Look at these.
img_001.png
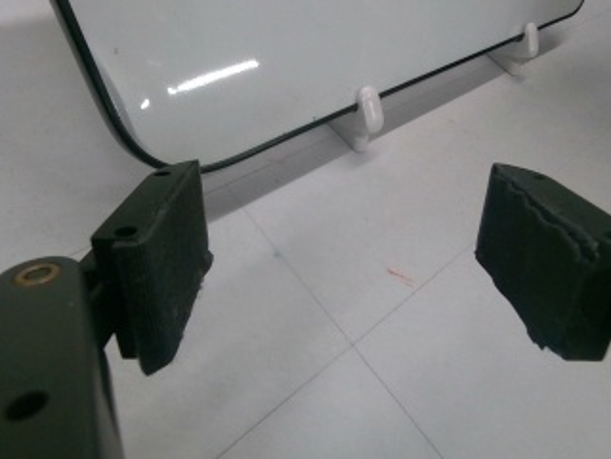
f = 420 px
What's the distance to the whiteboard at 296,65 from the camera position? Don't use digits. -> Seven inches
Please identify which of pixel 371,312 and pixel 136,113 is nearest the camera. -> Pixel 136,113
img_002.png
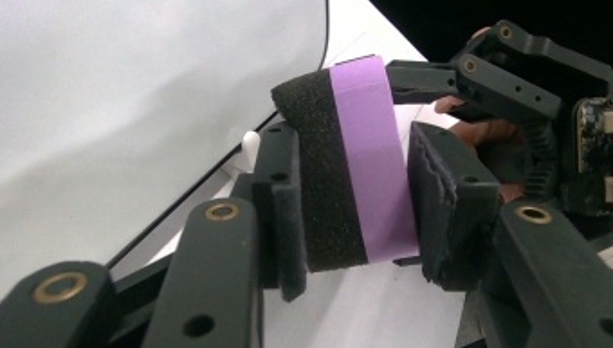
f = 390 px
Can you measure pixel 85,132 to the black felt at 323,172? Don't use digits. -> Three inches
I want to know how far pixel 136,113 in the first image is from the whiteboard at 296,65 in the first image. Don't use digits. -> Three inches
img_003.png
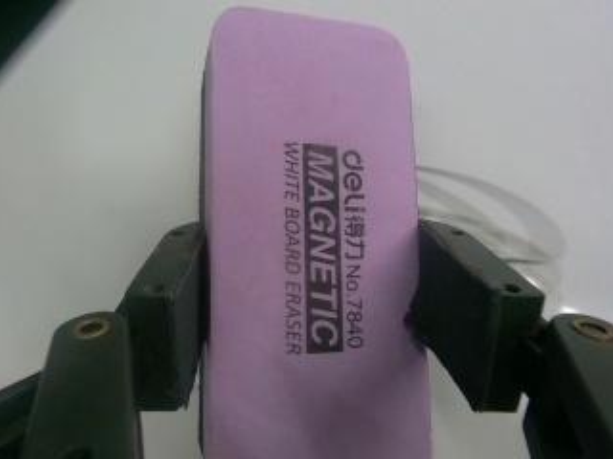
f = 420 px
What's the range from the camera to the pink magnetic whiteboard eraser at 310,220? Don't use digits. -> Three inches
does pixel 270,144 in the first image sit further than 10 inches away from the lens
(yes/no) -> No
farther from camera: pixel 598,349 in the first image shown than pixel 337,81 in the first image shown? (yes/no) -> No
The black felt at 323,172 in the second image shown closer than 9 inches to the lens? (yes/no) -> Yes
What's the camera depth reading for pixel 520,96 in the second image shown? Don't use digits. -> Six inches
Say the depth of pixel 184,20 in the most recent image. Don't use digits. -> Six inches
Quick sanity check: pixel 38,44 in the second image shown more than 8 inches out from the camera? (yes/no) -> No
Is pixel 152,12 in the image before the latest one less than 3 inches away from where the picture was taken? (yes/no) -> No
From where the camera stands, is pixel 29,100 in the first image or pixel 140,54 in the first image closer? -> Pixel 140,54 in the first image
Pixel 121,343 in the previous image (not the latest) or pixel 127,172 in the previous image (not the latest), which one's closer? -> Pixel 121,343 in the previous image (not the latest)
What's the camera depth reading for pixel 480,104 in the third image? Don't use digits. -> Six inches
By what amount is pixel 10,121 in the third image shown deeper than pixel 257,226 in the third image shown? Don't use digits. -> Three inches
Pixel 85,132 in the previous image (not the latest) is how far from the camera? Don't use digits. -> Five inches
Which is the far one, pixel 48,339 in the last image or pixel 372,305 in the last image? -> Pixel 48,339 in the last image
